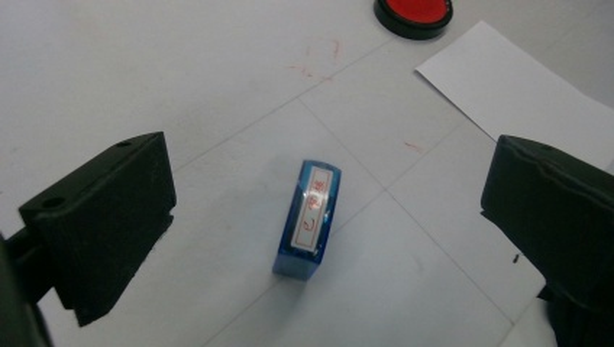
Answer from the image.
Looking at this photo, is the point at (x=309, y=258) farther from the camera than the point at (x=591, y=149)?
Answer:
no
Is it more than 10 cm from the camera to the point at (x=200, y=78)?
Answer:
yes
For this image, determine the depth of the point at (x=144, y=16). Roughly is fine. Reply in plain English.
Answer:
The camera sees the point at (x=144, y=16) at a depth of 25 cm.
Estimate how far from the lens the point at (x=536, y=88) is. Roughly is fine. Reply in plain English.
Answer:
The distance between the camera and the point at (x=536, y=88) comes out to 26 cm.
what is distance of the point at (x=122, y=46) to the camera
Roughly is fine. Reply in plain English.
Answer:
Looking through the camera, the point at (x=122, y=46) is about 23 cm away.
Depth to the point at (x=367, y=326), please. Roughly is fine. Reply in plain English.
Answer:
The depth of the point at (x=367, y=326) is 17 cm.
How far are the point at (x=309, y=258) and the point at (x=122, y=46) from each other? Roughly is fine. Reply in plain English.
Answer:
The point at (x=309, y=258) and the point at (x=122, y=46) are 21 cm apart.
